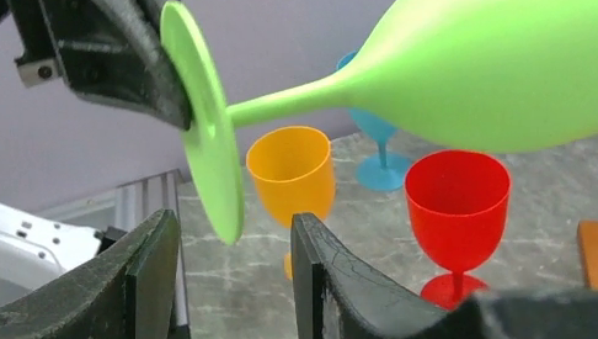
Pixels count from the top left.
**Estimate the real-world distance between pixel [213, 80] and pixel [407, 180].
[a] 338 millimeters
[b] 162 millimeters**
a

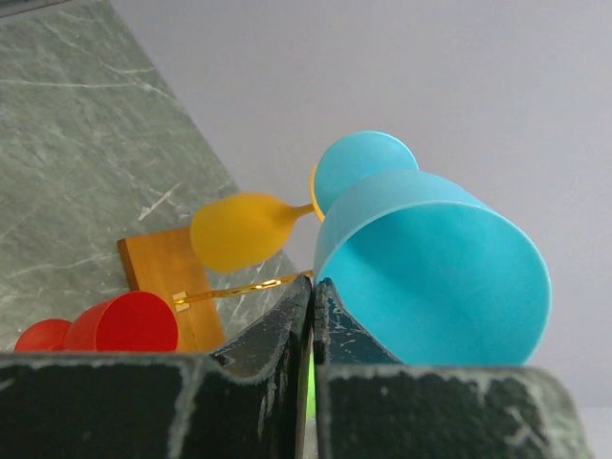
**Estimate the real-world distance between pixel [354, 290] and pixel [334, 138].
[a] 1074 millimeters
[b] 540 millimeters**
b

